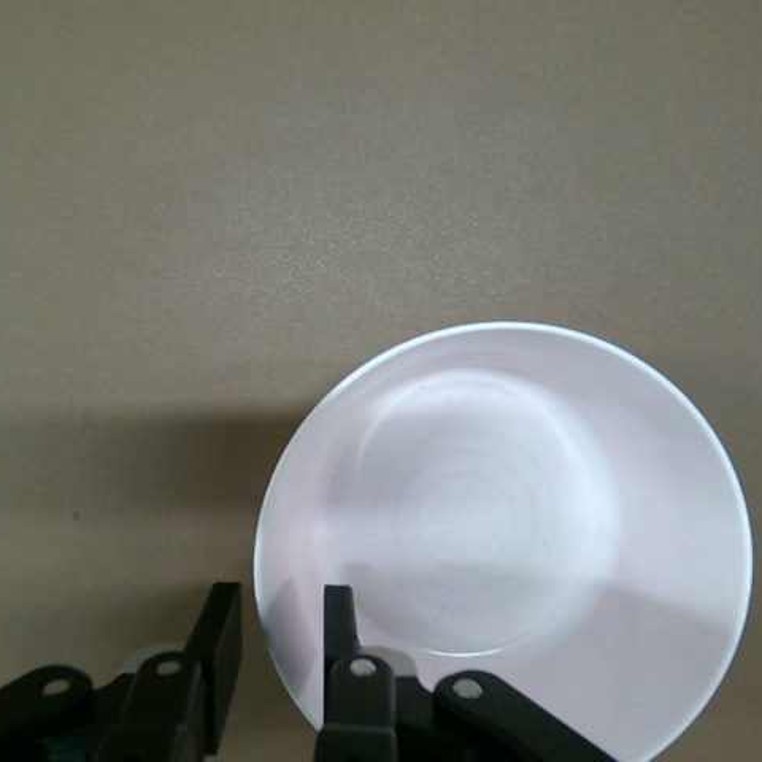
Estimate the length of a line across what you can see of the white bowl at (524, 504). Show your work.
Real size ≈ 11.9 cm
Opposite edges: (264, 507), (750, 560)
Apparent size = sqrt((750 - 264)^2 + (560 - 507)^2) = 489 px
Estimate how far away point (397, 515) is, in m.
0.188
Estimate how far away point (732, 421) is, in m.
0.189
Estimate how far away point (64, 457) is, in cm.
19.0
